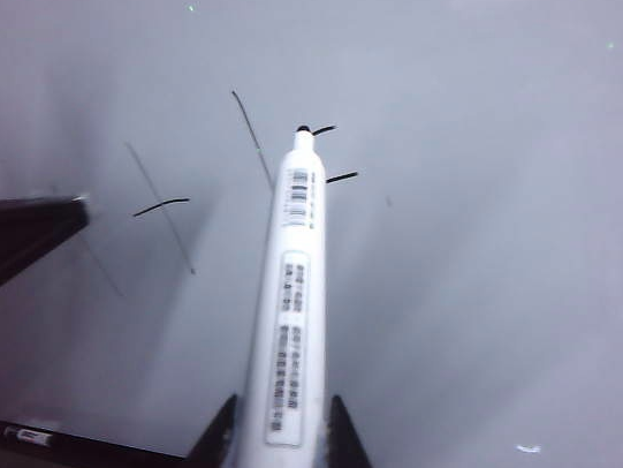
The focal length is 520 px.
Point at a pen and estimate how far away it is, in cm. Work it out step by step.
Location: (288, 307)
Opposite edges: (259, 302), (325, 310)
Span in pixels = sqrt((325 - 259)**2 + (310 - 302)**2) = 66 px
Physical span ~ 1.4 cm
Distance from the camera = focal length * physical span / span in pixels = 520 * 1.4 / 66 = 11.0 cm
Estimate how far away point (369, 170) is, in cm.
28.2
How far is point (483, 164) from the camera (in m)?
0.26
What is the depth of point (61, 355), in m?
0.56
